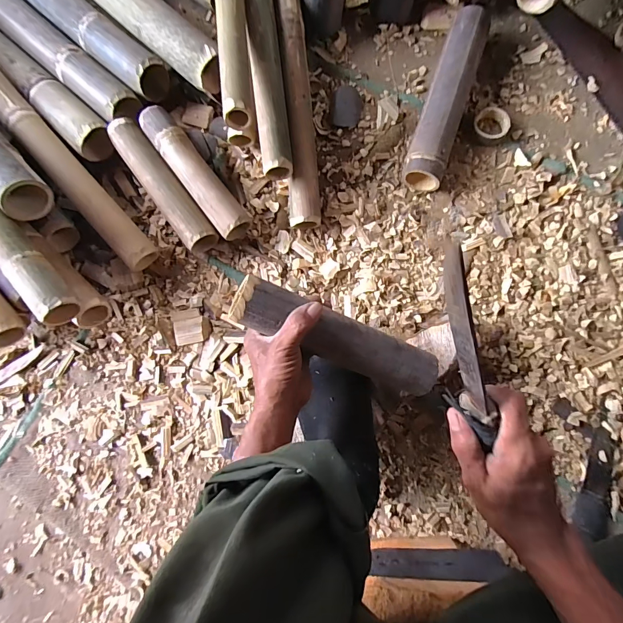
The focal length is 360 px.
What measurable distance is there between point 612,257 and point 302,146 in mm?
490

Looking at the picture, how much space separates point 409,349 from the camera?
1.469ft

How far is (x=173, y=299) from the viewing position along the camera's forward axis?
0.603 metres

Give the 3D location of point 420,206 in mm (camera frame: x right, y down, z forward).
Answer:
(175, -167, 573)

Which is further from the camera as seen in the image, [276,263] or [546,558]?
[276,263]

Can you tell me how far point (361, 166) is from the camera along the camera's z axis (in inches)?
23.19

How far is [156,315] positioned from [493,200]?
0.575m

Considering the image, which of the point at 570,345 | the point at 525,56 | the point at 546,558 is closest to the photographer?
the point at 546,558

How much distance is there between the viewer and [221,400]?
57.7cm

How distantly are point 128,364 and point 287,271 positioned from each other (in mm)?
311

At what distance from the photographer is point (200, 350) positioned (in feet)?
1.934

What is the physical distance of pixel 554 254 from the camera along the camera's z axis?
53.7 cm

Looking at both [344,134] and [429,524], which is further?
[344,134]

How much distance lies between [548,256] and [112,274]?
701 millimetres

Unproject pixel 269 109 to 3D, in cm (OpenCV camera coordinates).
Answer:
(-6.0, -29.1, 51.6)

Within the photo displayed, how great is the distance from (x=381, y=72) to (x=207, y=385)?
59.9 cm

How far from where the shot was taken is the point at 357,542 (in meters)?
0.260

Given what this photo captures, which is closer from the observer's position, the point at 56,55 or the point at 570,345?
the point at 570,345

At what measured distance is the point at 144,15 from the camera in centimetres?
55.3

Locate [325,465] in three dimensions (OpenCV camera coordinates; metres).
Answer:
(0.010, 0.109, 0.253)

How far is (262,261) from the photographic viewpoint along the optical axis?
23.37 inches

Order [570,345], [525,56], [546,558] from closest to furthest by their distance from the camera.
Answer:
[546,558], [570,345], [525,56]

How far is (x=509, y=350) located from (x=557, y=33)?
502mm
